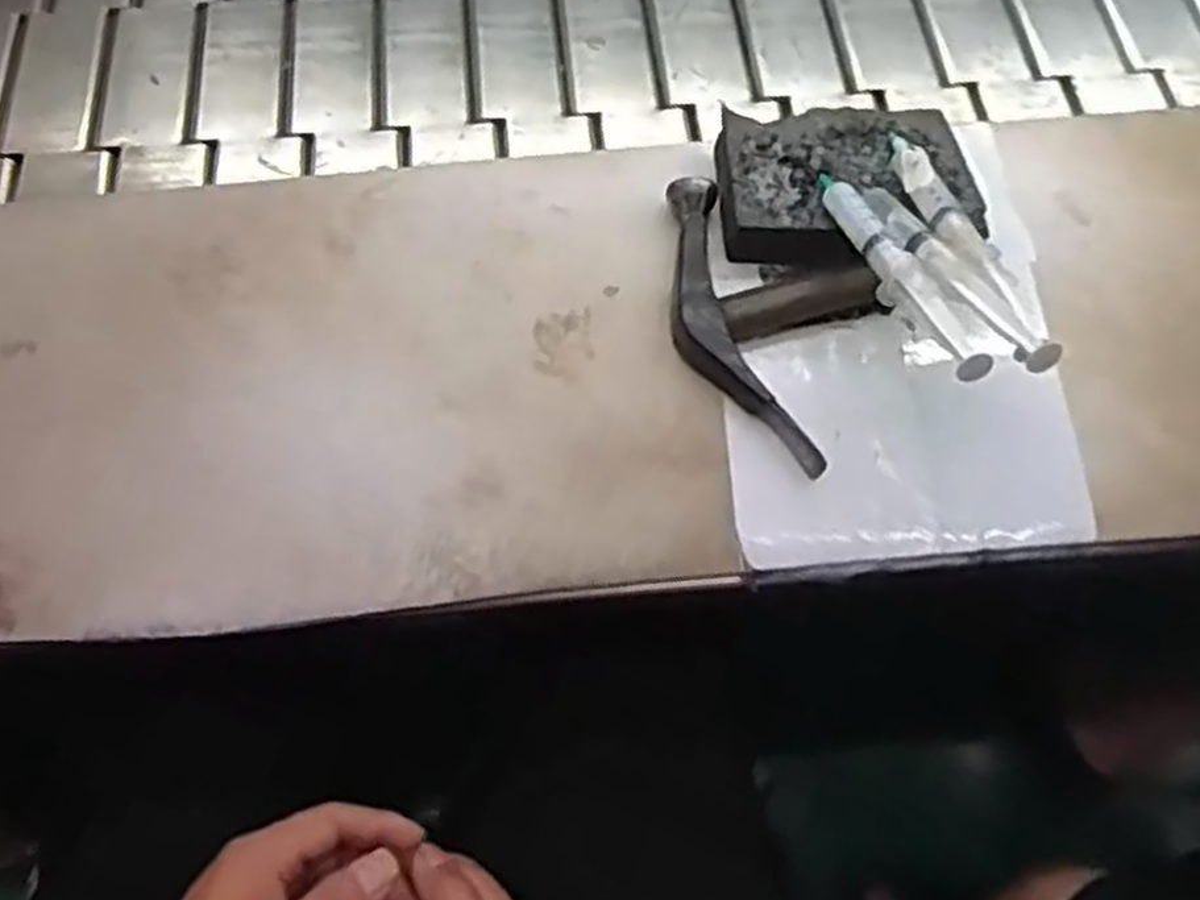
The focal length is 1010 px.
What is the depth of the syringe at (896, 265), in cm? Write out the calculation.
Edges: (818, 181), (980, 379)
True size ≈ 12.3 cm
Apparent size = √((980 - 818)² + (379 - 181)²) = 256 px
Depth = focal length × true size / apparent size = 1010 × 12.3 / 256 = 48.5 cm
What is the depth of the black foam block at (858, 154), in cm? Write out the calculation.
Edges: (717, 203), (985, 203)
True size ≈ 14.7 cm
Apparent size = 985 - 717 = 268 px
Depth = focal length × true size / apparent size = 1010 × 14.7 / 268 = 55.4 cm
